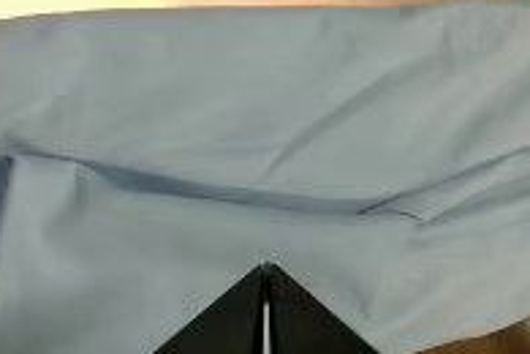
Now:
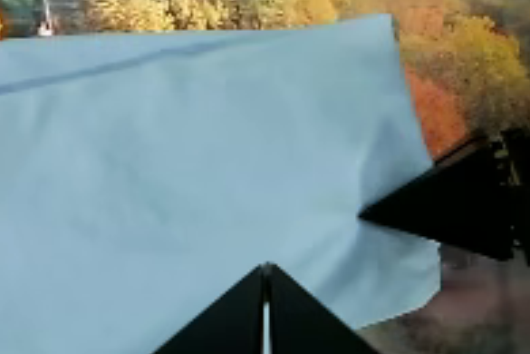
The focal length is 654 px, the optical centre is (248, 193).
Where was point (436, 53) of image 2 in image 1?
out of view
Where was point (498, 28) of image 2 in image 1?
out of view
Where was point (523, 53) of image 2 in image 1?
out of view
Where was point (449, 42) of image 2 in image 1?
out of view
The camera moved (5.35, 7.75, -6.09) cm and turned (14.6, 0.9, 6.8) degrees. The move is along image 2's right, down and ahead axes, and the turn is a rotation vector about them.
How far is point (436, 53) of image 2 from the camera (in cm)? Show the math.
In image 1: out of view, so can't triangulate
Depth by eye ~ 40.3 cm
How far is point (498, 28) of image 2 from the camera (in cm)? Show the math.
In image 1: out of view, so can't triangulate
Depth by eye ~ 42.3 cm
